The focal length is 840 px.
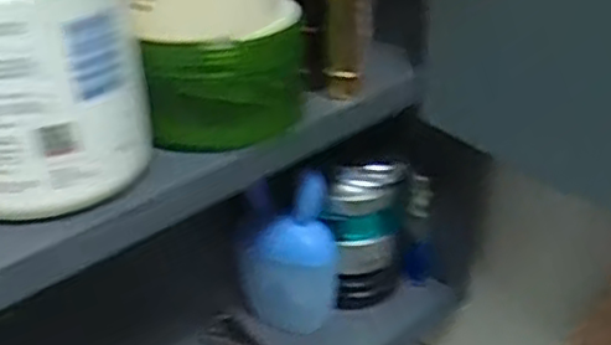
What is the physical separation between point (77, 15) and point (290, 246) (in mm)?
218

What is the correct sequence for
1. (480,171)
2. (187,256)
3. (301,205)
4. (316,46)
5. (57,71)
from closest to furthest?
(57,71) → (316,46) → (301,205) → (480,171) → (187,256)

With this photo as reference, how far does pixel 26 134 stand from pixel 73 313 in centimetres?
39.4

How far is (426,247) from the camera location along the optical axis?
56.8 cm

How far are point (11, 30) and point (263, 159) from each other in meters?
0.140

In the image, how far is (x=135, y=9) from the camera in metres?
0.368

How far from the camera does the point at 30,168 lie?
1.101 feet

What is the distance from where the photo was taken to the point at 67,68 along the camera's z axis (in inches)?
12.90

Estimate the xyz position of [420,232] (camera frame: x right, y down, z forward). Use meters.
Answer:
(0.079, 0.041, 0.569)

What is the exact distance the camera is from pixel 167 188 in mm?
388

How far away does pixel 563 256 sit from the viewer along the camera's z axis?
0.546 metres

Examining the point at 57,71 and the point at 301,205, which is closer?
the point at 57,71

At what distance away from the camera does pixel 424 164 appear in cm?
62.1

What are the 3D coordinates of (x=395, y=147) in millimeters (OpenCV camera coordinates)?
(69, -19, 639)

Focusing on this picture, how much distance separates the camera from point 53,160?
0.338m

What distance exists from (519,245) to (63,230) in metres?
0.336

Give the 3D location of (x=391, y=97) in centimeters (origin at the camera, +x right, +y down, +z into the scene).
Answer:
(4.7, -4.1, 46.3)

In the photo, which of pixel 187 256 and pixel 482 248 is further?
pixel 187 256

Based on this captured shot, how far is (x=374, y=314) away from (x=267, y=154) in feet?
0.716

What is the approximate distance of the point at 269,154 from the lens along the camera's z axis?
417mm

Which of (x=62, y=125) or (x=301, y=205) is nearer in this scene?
(x=62, y=125)

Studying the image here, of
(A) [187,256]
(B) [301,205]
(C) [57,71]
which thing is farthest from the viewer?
(A) [187,256]

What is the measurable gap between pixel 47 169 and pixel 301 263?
7.78 inches
